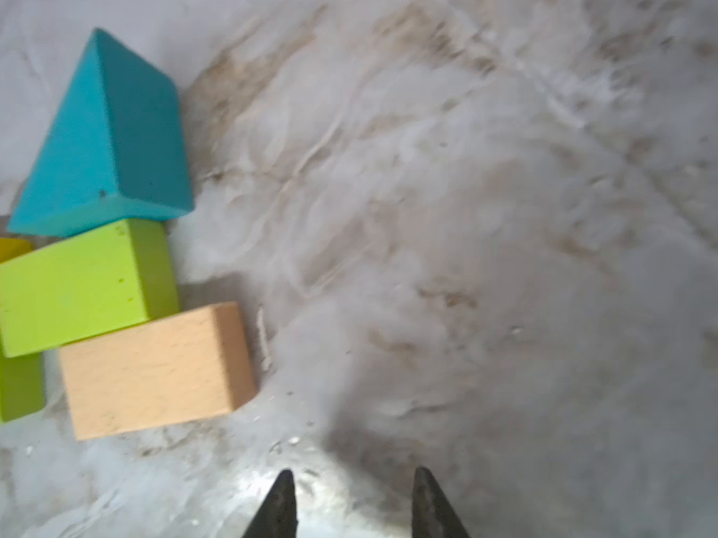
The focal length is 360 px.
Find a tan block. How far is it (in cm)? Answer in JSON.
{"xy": [161, 372], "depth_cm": 10.6}
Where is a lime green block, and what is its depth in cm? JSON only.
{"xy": [93, 283], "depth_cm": 11.0}
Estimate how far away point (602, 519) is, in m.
0.092
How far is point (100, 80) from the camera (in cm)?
8.9
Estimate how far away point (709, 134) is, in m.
0.084
